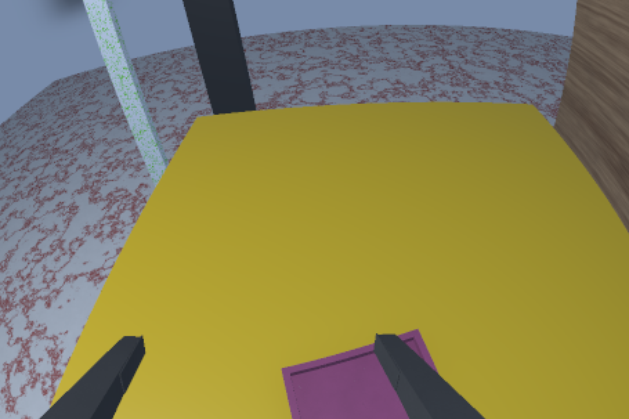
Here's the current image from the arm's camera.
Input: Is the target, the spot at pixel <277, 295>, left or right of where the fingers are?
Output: Right.
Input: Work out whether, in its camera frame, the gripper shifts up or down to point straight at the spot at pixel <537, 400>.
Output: Down.
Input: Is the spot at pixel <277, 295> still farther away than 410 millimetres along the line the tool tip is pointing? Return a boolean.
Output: False
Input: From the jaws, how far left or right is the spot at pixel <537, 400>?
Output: 271 millimetres to the right.
